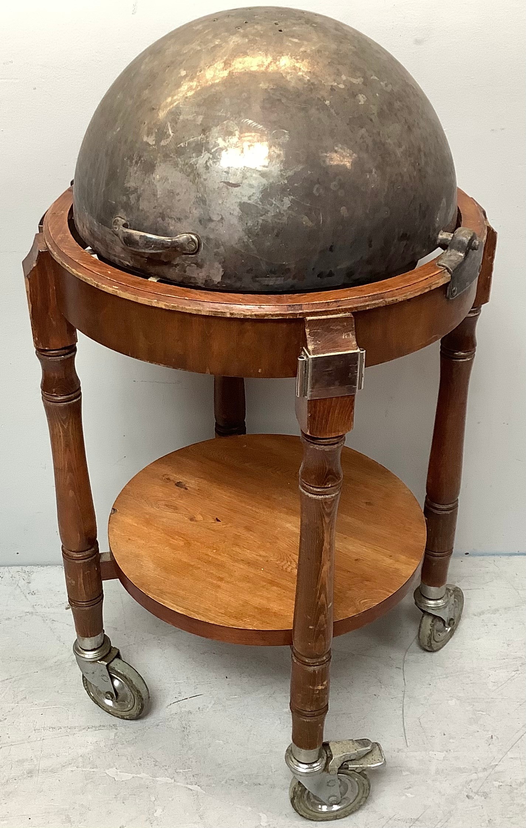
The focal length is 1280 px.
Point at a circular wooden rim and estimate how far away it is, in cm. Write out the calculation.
Position in the image: (245, 300)
Edge pixels: (50, 251), (444, 284)
Size in the image = sqrt((444 - 50)^2 + (284 - 251)^2) = 395 px
True size: about 52.3 cm
Distance from the camera = focal length * true size / size in the image = 1280 * 52.3 / 395 = 169.5 cm
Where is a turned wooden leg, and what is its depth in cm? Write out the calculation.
Position in the image: (318, 575)
Edge pixels: (322, 319), (322, 816)
Size in the image = 816 - 319 = 497 px
True size: about 71.0 cm
Distance from the camera = focal length * true size / size in the image = 1280 * 71.0 / 497 = 182.9 cm
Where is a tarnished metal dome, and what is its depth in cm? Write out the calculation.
Position in the image: (266, 159)
Edge pixels: (77, 162), (451, 159)
Size in the image = sqrt((451 - 77)^2 + (162 - 159)^2) = 374 px
True size: about 49.3 cm
Distance from the camera = focal length * true size / size in the image = 1280 * 49.3 / 374 = 168.7 cm
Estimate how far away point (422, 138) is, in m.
1.737
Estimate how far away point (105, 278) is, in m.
1.727
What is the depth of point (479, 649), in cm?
240.3
